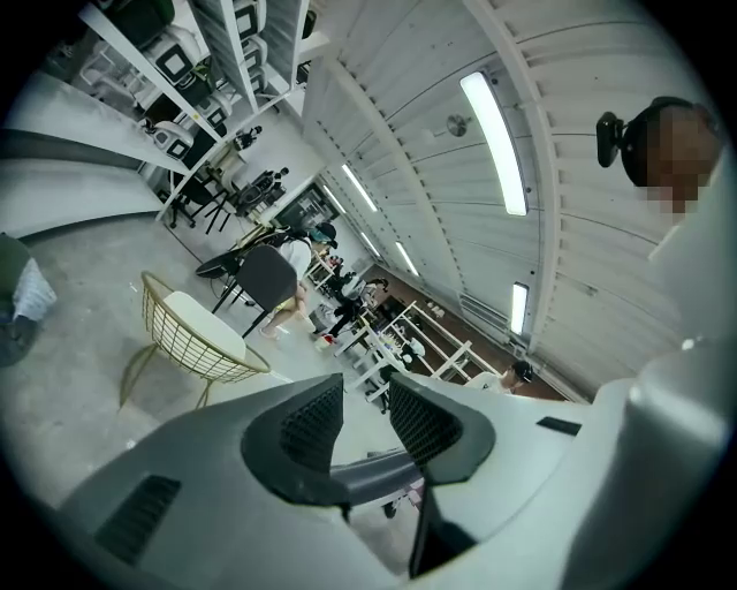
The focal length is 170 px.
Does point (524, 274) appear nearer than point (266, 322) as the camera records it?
No

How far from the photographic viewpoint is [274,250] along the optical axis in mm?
1084

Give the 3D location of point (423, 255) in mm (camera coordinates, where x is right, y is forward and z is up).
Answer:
(1509, 4557, 1000)

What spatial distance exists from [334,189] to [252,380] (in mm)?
4775

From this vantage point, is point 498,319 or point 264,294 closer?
point 264,294

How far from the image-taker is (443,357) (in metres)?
3.696

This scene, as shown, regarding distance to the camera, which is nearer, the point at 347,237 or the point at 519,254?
the point at 519,254

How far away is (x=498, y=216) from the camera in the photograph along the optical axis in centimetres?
182.4

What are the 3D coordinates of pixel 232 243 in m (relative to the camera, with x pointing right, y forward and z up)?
(-2.175, 2.332, 0.776)

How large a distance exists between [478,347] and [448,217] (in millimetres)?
3016

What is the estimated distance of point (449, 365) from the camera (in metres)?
3.383

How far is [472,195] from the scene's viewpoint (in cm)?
192.3

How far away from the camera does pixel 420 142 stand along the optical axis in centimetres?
185.1

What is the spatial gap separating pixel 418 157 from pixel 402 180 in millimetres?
725

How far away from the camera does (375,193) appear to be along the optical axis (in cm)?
396.1

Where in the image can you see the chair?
(189, 340)

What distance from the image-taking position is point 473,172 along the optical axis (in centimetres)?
164.1

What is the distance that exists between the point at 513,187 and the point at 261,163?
17.297 ft
